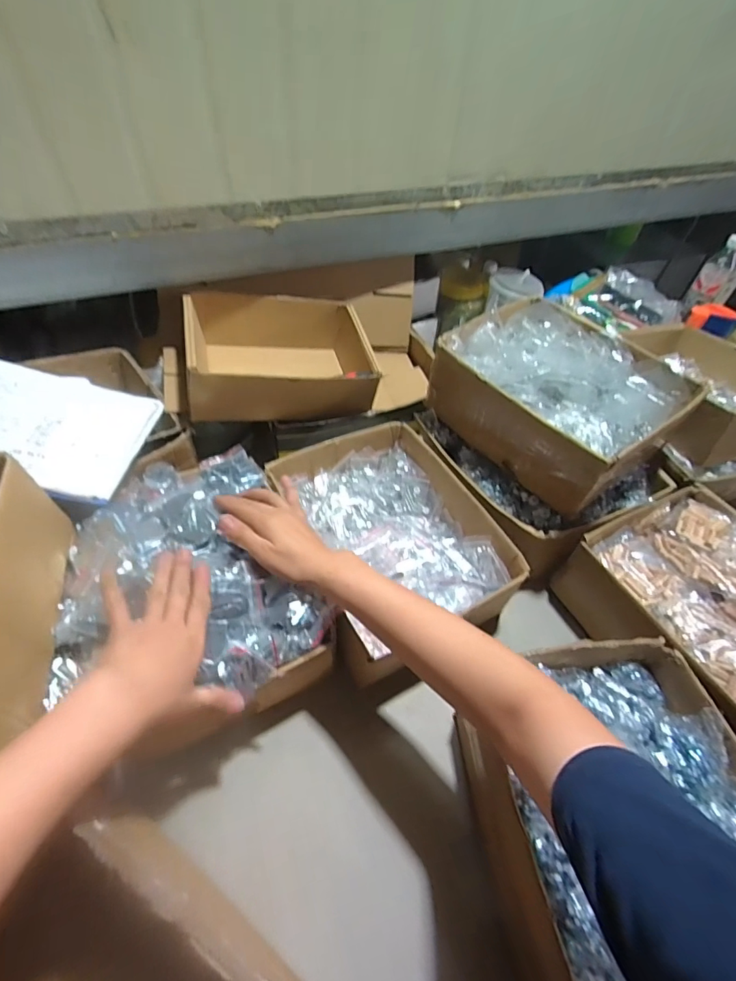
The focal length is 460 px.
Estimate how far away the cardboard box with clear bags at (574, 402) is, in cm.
70.9
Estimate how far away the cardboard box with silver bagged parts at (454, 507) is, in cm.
66.9
